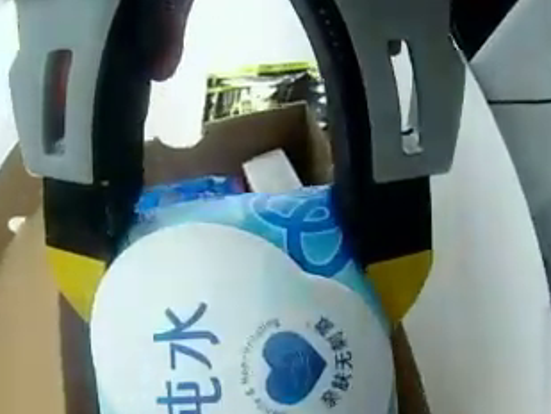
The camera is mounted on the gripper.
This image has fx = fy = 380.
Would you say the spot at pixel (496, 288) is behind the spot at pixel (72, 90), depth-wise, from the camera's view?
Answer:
yes
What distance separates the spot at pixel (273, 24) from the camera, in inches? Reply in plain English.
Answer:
The depth of the spot at pixel (273, 24) is 17 inches.
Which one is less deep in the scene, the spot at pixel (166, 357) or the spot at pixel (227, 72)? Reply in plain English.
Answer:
Between the spot at pixel (166, 357) and the spot at pixel (227, 72), the lens is nearest to the spot at pixel (166, 357).
